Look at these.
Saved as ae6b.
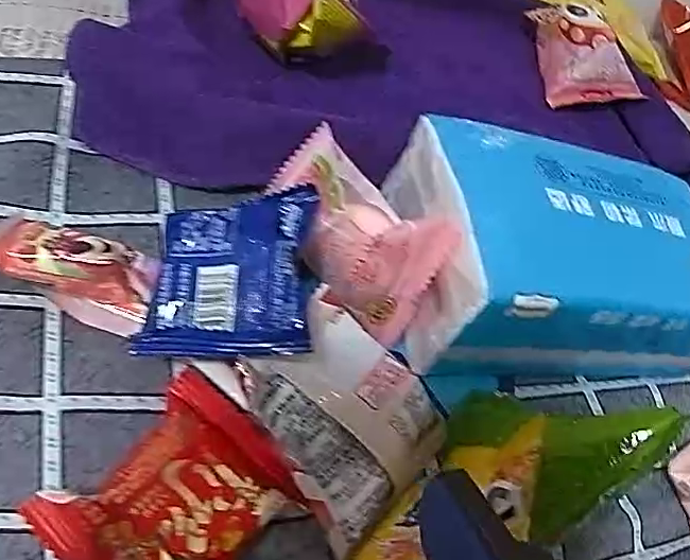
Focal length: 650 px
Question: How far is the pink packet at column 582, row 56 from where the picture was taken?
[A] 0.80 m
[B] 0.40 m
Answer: B

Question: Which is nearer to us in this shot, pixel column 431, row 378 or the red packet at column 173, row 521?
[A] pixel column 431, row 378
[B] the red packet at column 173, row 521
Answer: B

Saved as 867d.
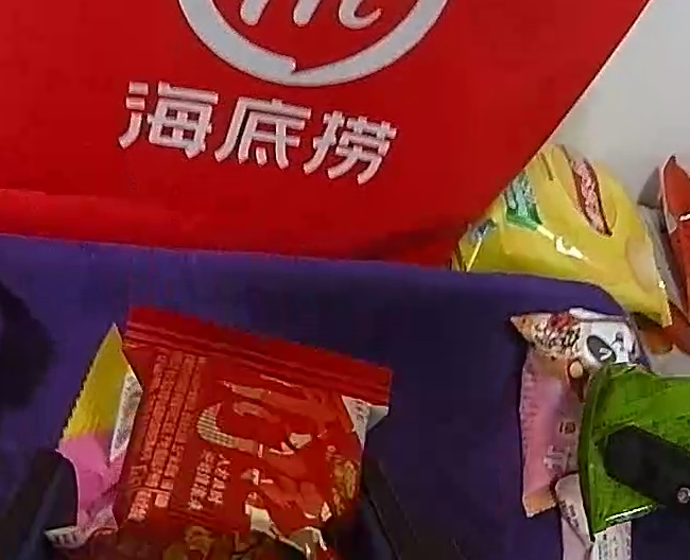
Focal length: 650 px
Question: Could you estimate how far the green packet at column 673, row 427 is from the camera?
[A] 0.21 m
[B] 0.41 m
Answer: A

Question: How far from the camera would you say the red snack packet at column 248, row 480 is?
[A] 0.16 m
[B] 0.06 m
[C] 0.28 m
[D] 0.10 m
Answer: D

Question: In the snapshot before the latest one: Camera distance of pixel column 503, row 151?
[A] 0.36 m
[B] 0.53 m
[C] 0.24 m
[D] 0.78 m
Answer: C

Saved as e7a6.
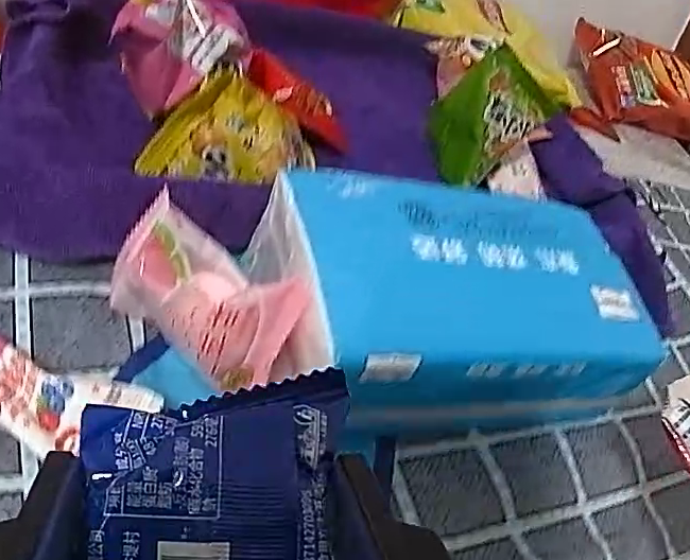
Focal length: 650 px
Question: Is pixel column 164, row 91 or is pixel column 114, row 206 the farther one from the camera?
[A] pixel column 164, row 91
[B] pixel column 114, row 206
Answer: A

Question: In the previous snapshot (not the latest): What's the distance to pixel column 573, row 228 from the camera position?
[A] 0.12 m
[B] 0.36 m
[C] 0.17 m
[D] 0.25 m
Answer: B

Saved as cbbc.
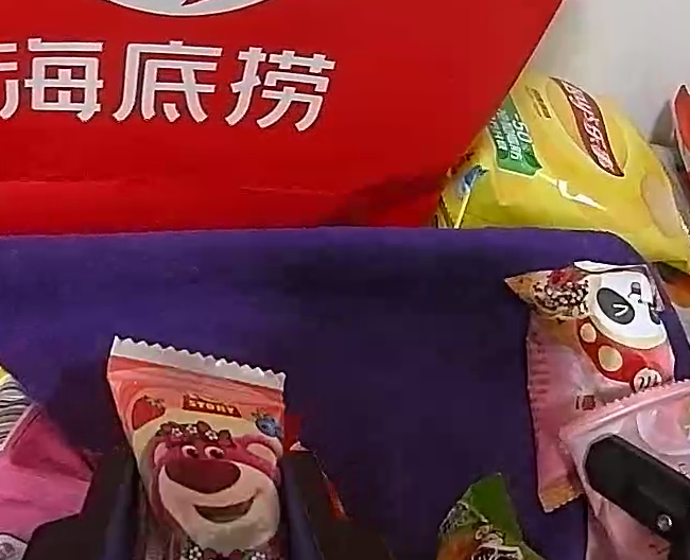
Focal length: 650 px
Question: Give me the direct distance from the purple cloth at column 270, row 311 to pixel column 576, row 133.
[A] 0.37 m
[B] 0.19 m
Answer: B

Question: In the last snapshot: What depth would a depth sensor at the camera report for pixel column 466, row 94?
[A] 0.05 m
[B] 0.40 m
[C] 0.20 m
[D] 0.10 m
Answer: C

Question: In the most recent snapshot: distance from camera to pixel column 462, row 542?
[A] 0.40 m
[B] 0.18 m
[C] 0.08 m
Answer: B

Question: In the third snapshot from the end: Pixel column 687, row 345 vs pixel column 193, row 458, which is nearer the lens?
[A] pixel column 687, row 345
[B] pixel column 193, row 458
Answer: B

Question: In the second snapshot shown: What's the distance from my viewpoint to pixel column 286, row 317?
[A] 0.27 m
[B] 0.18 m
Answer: A

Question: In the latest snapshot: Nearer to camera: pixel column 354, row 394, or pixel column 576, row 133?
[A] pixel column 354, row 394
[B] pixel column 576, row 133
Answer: A

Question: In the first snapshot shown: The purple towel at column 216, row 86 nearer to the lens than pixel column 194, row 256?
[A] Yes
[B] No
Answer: B

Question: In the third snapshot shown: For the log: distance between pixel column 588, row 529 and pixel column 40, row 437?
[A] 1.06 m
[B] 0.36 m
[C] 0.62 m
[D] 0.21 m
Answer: D

